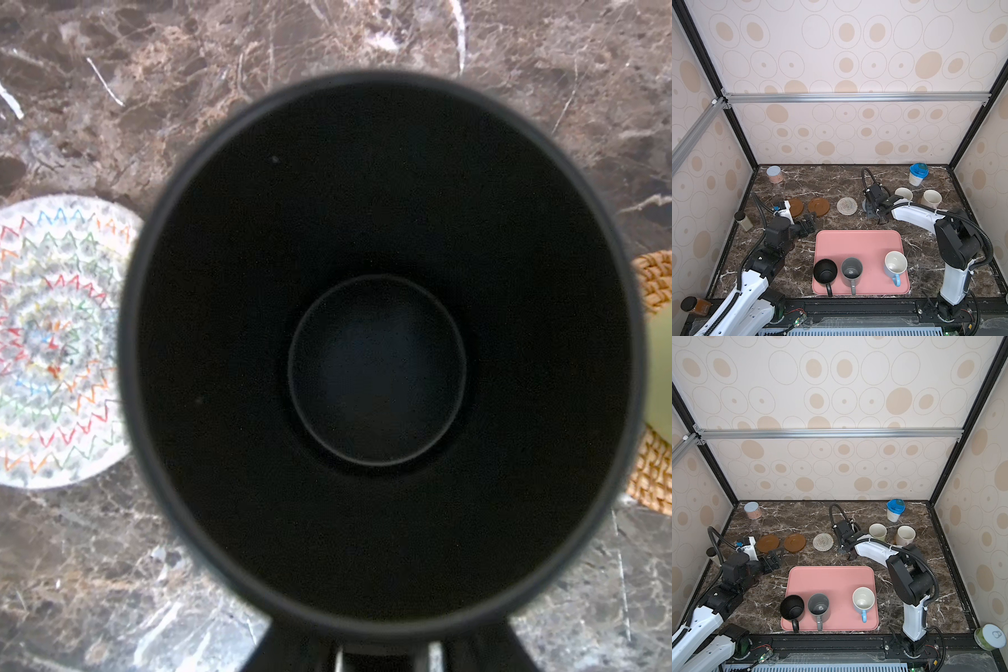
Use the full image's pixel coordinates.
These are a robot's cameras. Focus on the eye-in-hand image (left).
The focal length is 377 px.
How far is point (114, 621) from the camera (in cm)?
14.1
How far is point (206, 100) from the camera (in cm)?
17.1
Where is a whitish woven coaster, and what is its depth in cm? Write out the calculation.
Location: (16, 345)
Edges: (10, 486), (26, 201)
Apparent size = √((26 - 10)² + (486 - 201)²) = 285 px
Actual size ≈ 10.3 cm
Depth = focal length · actual size / apparent size = 377 · 10.3 / 285 = 13.6 cm
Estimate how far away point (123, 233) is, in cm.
15.3
